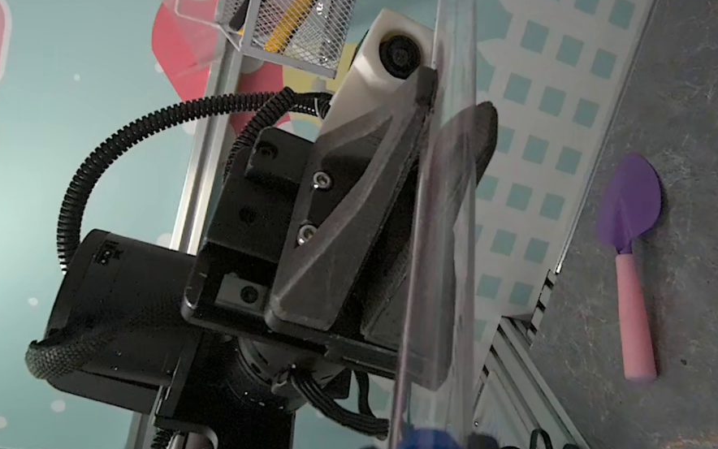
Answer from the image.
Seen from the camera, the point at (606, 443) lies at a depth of 49.8 centimeters.
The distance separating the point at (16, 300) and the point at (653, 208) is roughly 67.8 centimeters.
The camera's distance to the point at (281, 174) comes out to 20.5 centimeters.
